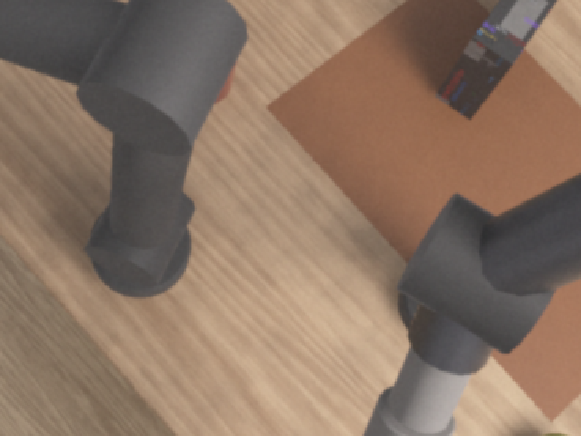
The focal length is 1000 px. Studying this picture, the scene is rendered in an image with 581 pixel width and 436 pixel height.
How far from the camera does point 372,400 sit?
4.047 ft

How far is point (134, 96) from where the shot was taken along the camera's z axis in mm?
693

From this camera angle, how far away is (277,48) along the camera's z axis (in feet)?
4.483

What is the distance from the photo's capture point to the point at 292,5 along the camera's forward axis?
1390 mm

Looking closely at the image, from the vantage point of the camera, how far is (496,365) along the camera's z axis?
49.98 inches

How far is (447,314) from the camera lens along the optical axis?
69.8 centimetres

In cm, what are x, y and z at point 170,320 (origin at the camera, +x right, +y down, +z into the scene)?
(-14.7, 12.6, 122.9)

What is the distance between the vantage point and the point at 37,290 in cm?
215.4

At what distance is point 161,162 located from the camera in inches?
33.53

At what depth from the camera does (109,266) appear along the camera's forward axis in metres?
1.169
